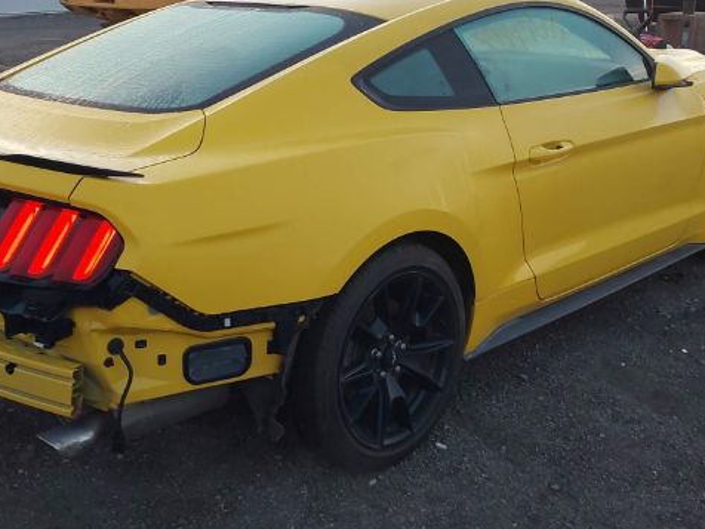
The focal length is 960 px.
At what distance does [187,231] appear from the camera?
2.47 metres

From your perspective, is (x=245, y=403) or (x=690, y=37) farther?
(x=690, y=37)

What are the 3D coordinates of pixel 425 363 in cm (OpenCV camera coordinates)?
(24, 33, 322)

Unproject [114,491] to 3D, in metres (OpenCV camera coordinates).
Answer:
(-0.75, 0.71, 3.02)

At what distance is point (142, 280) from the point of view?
7.91 ft

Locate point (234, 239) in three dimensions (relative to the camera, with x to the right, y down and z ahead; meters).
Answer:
(-0.32, -0.07, 2.57)

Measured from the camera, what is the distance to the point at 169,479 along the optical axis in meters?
3.08

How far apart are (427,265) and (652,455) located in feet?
3.37

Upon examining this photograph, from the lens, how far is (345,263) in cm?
278

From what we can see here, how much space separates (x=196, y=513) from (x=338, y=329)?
0.71m

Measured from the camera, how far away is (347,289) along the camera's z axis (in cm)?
285

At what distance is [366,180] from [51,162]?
92cm

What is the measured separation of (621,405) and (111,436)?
197 cm

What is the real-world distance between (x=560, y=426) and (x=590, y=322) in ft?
3.27

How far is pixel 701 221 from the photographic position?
14.9 feet

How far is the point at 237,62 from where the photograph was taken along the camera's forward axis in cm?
308

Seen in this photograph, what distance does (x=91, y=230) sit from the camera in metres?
2.39

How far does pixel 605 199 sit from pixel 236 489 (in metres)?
1.85

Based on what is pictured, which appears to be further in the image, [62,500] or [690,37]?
[690,37]

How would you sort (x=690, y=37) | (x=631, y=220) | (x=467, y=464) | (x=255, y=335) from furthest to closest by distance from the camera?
(x=690, y=37) > (x=631, y=220) > (x=467, y=464) > (x=255, y=335)

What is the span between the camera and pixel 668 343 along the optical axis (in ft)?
13.7

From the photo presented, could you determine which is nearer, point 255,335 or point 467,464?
point 255,335

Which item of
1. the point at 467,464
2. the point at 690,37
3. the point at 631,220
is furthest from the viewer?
the point at 690,37
